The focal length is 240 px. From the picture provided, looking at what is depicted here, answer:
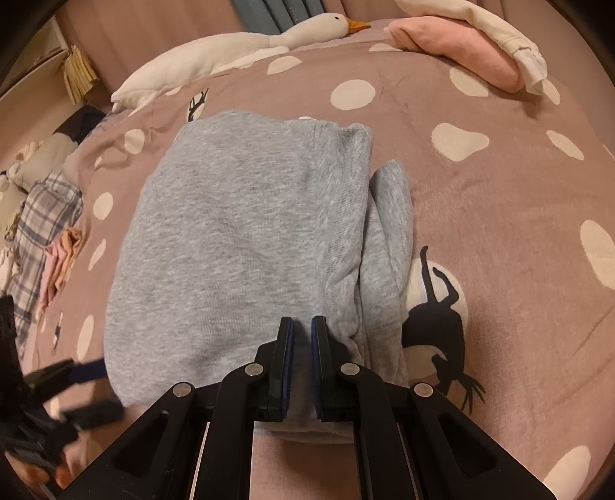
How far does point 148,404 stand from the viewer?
10.1 centimetres

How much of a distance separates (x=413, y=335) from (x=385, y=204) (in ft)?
0.239

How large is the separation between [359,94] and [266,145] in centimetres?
21.2

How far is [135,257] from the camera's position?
0.433 feet

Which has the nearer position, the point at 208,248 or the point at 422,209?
the point at 208,248

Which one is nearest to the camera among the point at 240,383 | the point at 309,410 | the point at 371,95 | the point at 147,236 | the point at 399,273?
the point at 240,383

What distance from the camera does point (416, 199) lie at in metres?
0.156

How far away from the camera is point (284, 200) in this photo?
0.447ft

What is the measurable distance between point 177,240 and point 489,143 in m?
0.283

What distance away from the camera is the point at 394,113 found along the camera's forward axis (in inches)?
9.01

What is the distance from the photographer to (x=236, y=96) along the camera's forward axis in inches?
13.28

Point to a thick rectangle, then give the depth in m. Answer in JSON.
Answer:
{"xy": [238, 239], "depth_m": 0.130}

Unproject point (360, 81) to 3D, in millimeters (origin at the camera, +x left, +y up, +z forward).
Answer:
(-78, 266, 265)

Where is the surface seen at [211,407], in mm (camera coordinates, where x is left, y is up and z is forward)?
(31, -46, 62)

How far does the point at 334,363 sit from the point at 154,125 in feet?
1.977

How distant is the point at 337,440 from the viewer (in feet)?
0.303

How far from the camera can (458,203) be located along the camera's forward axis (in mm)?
143

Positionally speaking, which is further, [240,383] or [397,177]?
[397,177]
